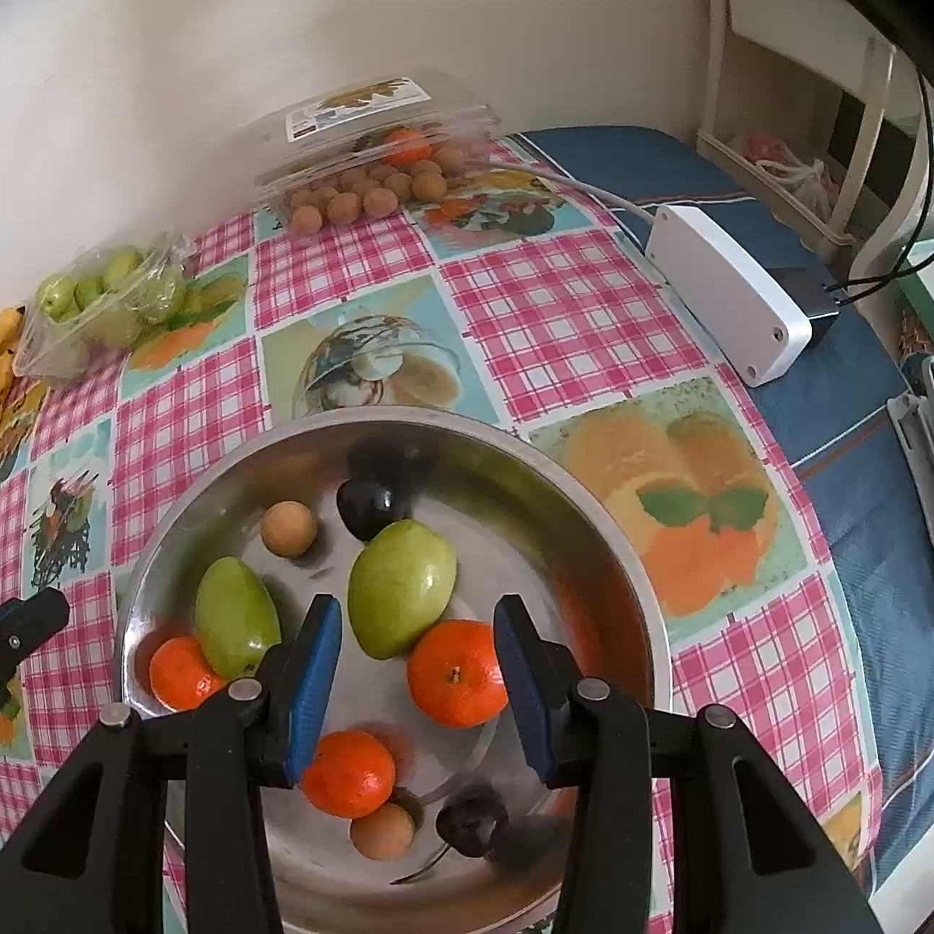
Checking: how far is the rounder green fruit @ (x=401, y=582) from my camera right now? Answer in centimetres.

15.5 cm.

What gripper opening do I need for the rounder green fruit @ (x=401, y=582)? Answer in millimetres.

50 mm.

